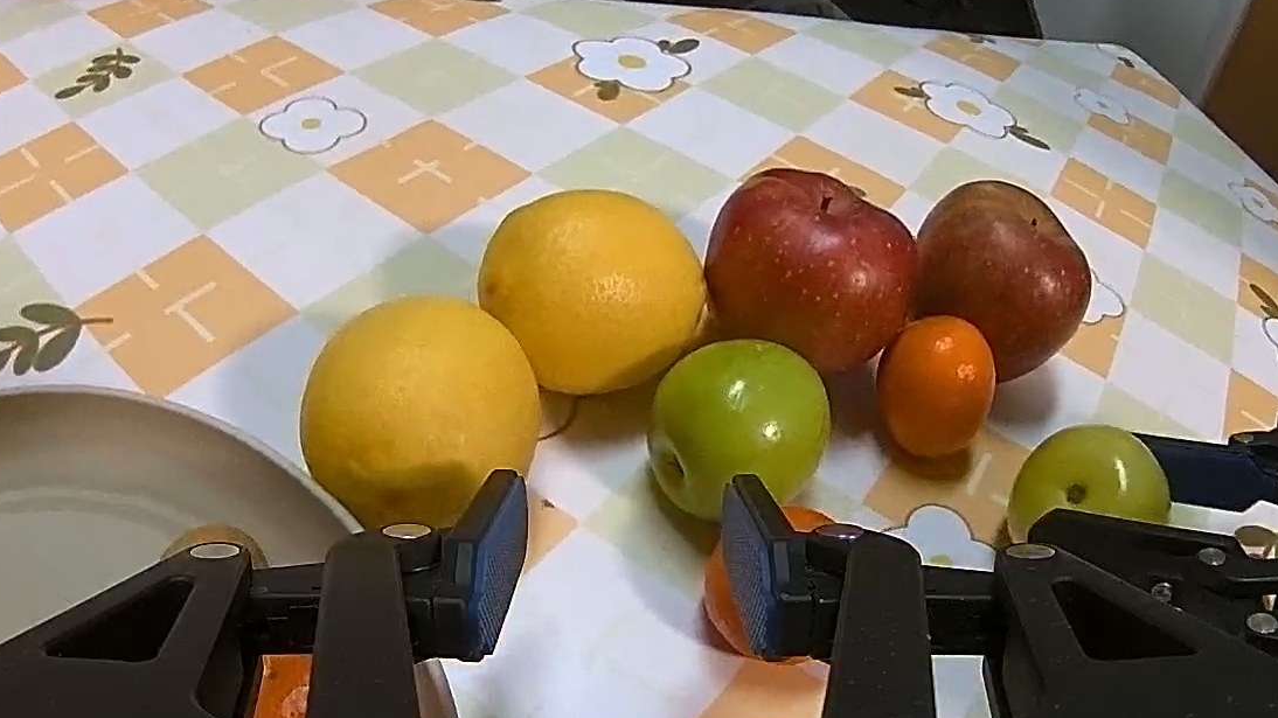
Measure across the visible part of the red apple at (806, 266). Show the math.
Actual span: about 6.0 cm
Edge pixels: (712, 229), (908, 306)
Span in the image = sqrt((908 - 712)^2 + (306 - 229)^2) = 211 px
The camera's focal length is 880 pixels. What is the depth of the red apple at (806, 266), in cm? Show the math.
Depth = focal length * actual span / span in the image = 880 * 6.0 / 211 = 25.0 cm
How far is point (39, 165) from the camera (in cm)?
29.3
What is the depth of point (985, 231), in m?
0.25
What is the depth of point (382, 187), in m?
0.31
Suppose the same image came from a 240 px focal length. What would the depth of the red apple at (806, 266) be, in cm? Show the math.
Depth = focal length * actual span / span in the image = 240 * 6.0 / 211 = 6.8 cm
